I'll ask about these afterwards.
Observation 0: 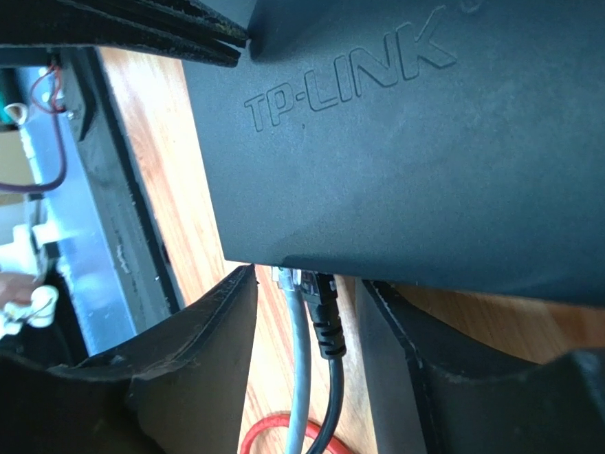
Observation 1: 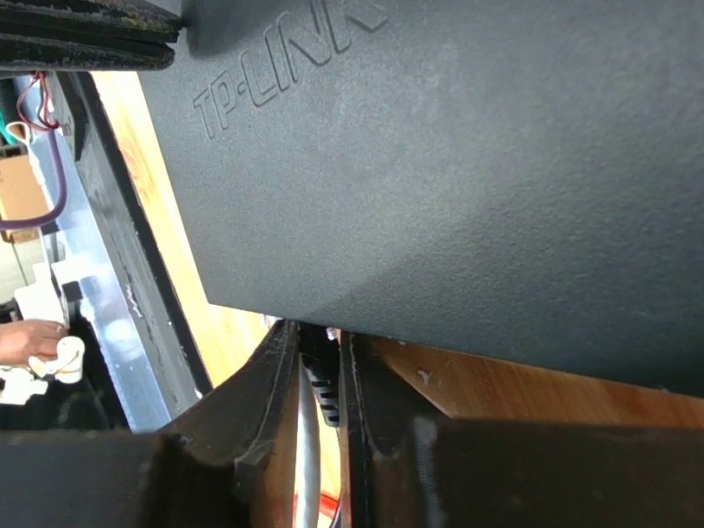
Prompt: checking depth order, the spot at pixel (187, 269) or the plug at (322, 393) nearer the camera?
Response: plug at (322, 393)

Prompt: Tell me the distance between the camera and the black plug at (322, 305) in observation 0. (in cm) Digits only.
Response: 14.8

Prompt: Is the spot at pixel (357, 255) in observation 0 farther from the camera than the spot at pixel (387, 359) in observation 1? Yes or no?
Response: no

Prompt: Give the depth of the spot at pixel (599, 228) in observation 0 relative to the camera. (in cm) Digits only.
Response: 6.7

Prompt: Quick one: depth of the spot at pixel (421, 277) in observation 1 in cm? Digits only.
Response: 8.0

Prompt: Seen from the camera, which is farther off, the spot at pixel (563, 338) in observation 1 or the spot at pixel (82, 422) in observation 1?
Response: spot at pixel (82, 422) in observation 1

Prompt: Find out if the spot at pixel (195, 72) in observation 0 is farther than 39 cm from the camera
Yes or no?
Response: no

